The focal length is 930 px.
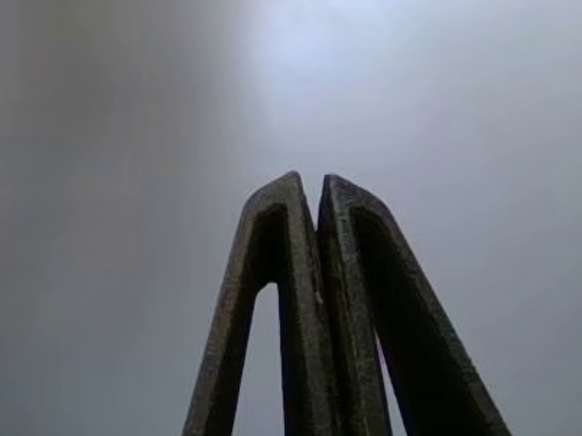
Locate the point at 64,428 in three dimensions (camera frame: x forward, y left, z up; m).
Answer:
(0.640, 0.160, -0.147)

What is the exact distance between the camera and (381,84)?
1.487ft

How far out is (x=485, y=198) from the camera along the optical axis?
0.512m

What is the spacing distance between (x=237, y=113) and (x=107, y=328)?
18.2cm

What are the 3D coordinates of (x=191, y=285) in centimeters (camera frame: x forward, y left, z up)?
(54.3, 6.0, -3.9)

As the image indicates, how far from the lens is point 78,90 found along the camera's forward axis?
442 millimetres

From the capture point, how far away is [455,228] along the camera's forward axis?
0.526 metres

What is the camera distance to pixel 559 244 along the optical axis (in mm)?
542

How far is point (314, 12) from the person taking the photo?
0.423 m

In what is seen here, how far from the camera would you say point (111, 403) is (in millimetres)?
621

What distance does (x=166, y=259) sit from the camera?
52.6 cm

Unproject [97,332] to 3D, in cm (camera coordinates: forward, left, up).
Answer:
(56.8, 12.1, -7.1)

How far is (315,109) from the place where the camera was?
460 millimetres
